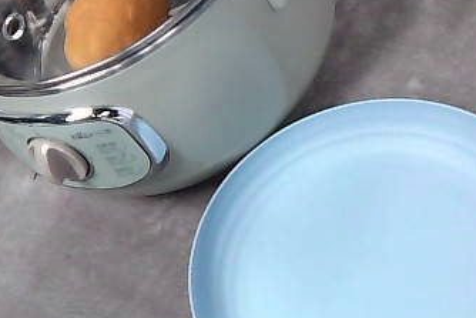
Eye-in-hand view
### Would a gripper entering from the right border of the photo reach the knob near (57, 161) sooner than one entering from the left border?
no

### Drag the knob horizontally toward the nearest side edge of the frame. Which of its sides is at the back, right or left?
right

